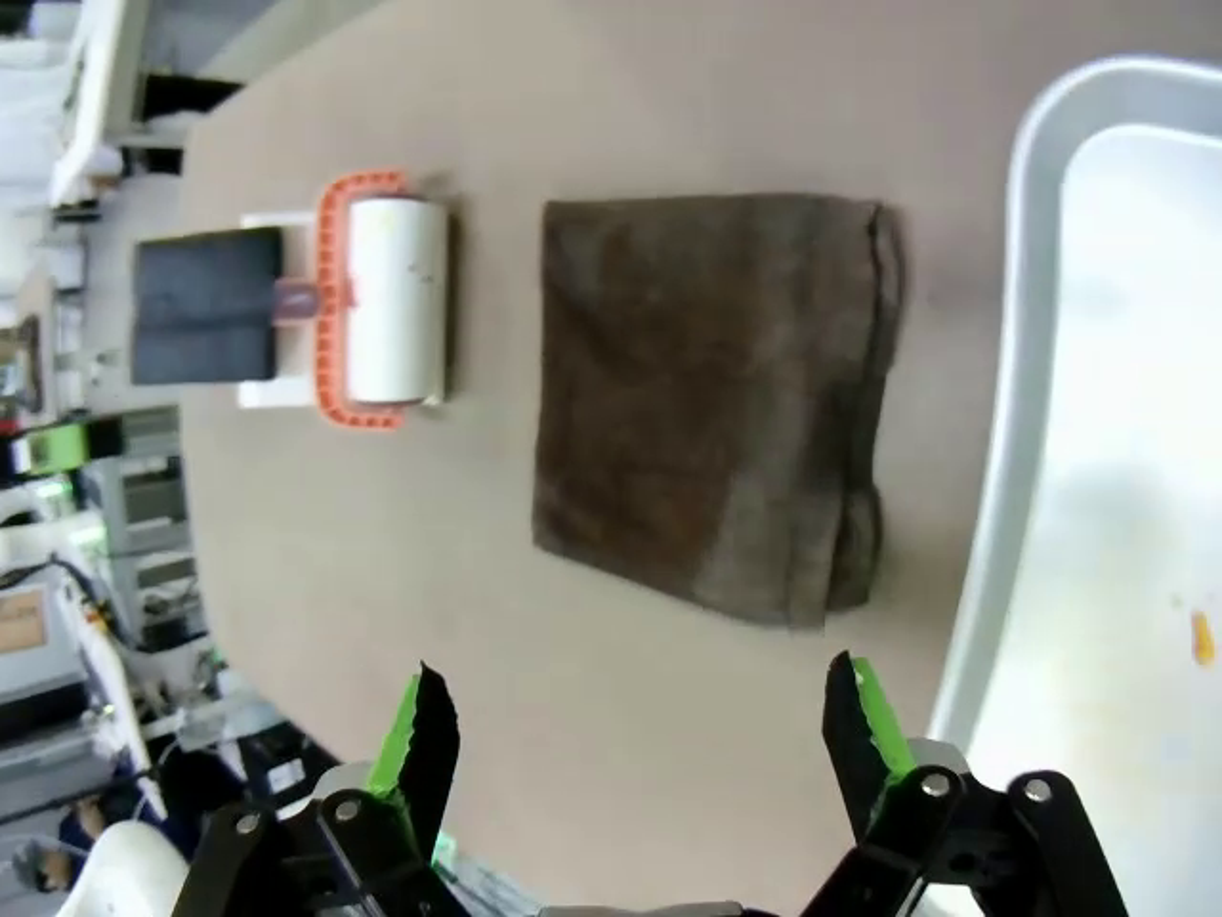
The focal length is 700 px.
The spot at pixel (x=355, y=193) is 2.0 inches above the table.
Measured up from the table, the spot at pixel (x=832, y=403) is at 0.7 inches.
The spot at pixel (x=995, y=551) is 1.0 inches above the table.
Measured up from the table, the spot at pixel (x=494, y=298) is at 0.0 inches.
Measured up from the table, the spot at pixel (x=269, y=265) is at 3.5 inches.
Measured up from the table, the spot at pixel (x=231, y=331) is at 4.1 inches.
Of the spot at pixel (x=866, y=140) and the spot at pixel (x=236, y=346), the spot at pixel (x=236, y=346) is higher.
